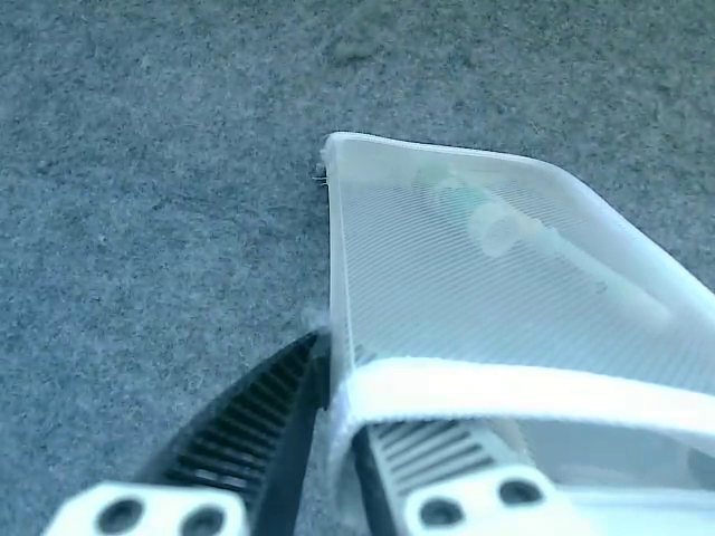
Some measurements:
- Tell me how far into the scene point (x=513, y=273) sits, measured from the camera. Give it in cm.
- About 22.2 centimetres.
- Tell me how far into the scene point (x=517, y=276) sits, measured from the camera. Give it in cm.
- About 22.1 centimetres.
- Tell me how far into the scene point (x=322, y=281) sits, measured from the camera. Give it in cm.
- About 27.6 centimetres.
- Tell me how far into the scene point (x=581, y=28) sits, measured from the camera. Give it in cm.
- About 31.3 centimetres.
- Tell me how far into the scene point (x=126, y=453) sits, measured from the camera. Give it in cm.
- About 25.5 centimetres.
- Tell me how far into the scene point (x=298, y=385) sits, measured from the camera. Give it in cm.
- About 10.8 centimetres.
